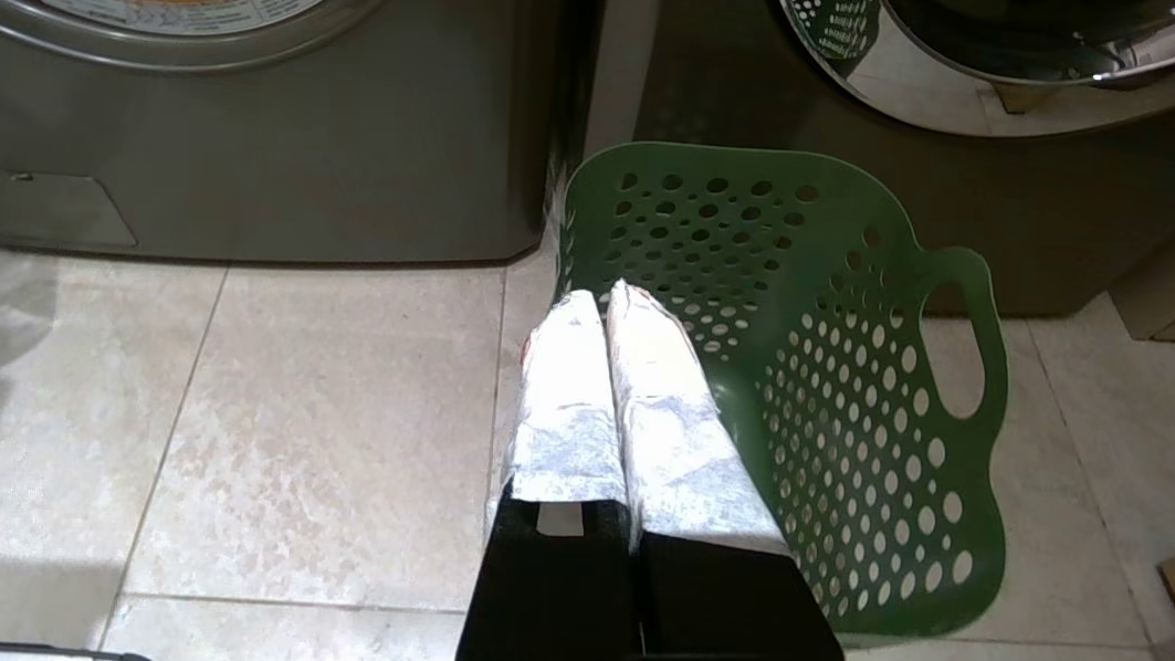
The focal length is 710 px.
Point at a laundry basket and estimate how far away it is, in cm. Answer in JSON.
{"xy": [828, 381], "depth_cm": 65.1}
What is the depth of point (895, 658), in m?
0.675
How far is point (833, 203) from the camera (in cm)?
60.4
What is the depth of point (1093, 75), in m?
0.566
